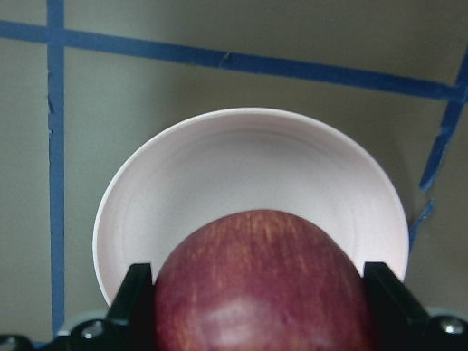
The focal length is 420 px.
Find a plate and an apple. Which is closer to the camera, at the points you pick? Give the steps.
Plate: at (220, 164), depth ≈ 26.6 cm
Apple: at (262, 311), depth ≈ 11.0 cm
Comparison: 11.0 < 26.6
Answer: apple
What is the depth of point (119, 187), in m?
0.257
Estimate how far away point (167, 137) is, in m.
0.241
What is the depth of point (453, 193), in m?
0.274
